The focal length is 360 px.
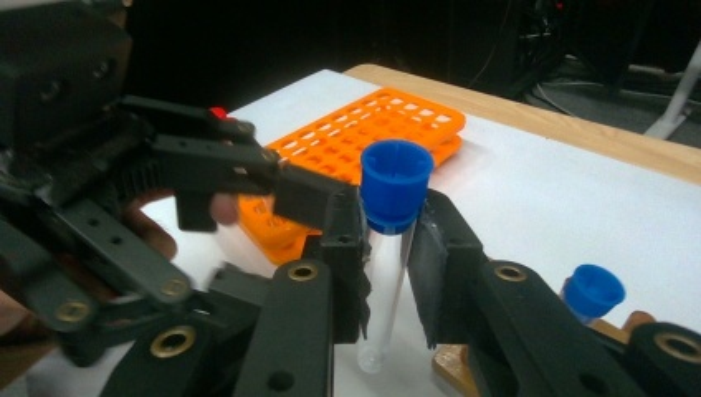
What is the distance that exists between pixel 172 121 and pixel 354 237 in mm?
118

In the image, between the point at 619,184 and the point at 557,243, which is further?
the point at 619,184

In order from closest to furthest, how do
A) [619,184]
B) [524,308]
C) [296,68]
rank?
[524,308] < [619,184] < [296,68]

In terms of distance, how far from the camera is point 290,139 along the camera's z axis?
37.5cm

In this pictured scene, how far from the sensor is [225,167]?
0.139 m

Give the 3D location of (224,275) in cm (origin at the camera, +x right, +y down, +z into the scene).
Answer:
(-3.1, 1.9, 8.8)

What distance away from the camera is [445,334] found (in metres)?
0.079

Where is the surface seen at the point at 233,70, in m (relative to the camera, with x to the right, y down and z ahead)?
(-0.385, -0.424, 1.189)

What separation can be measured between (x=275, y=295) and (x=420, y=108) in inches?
14.20

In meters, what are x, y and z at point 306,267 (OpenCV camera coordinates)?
(-0.008, 0.013, 0.070)

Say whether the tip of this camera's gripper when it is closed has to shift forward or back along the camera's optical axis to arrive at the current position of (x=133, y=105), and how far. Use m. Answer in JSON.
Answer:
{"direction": "forward", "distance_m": 0.035}

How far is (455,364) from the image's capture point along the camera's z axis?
213 millimetres

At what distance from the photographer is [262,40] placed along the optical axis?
4.050 feet

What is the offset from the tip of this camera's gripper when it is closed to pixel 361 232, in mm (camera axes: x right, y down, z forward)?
(-6, 1, -36)

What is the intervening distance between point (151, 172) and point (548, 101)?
1884 millimetres

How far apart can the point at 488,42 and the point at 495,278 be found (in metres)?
1.594

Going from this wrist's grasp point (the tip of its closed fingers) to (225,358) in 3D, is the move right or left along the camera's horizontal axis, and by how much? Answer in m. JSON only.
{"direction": "left", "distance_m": 0.030}

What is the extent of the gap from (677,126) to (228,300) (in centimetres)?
183.4

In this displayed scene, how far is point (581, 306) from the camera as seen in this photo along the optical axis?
12.6 cm

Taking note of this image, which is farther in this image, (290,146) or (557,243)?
(290,146)

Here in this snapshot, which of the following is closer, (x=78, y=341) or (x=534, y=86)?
(x=78, y=341)

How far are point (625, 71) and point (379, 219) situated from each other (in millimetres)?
1731

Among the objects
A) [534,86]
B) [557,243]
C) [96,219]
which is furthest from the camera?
[534,86]

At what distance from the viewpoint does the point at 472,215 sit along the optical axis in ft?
1.063

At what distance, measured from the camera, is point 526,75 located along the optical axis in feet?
5.590

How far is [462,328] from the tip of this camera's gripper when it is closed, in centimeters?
4.3

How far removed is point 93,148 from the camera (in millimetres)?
129
